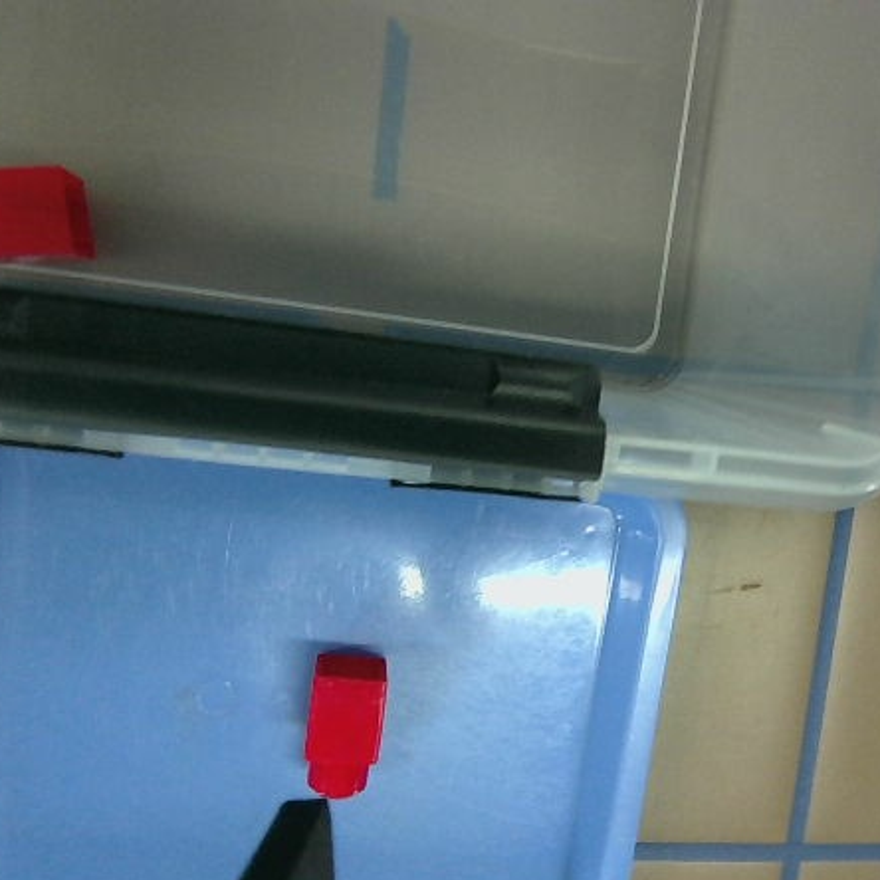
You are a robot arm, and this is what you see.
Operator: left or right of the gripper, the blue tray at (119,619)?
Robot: left
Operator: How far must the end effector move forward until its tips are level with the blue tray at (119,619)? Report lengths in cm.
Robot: 23.4
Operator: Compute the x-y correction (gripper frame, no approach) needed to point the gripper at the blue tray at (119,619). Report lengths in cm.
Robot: left 19.6, then down 2.7
